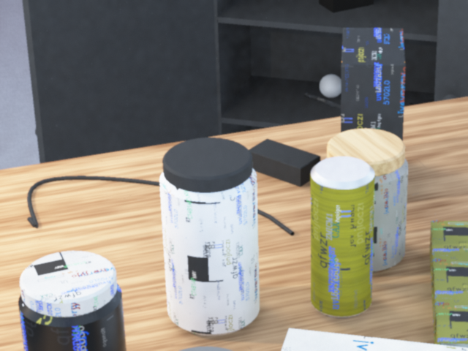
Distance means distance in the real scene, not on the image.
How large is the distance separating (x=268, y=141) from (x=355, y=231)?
12.44 inches

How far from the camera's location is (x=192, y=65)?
2158 mm

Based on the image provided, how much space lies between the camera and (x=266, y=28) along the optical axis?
233.9cm

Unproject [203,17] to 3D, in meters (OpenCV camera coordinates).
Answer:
(-0.048, -0.251, 2.141)

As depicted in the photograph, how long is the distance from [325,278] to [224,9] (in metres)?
1.103

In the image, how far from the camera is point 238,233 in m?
1.100

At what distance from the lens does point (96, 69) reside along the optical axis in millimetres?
2011

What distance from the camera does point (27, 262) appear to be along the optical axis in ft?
4.134

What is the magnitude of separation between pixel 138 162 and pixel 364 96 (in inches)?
10.81

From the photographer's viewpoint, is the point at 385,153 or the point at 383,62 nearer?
the point at 385,153

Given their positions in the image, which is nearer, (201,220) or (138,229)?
(201,220)

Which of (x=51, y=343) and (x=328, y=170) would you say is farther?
(x=328, y=170)

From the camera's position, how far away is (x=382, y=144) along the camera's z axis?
119.8 centimetres

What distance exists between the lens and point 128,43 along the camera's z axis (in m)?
2.041

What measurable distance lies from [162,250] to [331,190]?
232mm

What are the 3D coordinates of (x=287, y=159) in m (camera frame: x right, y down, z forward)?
(0.055, -0.017, 1.381)

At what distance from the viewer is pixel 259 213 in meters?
1.323

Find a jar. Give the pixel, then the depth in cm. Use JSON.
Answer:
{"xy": [72, 304], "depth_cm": 95.3}
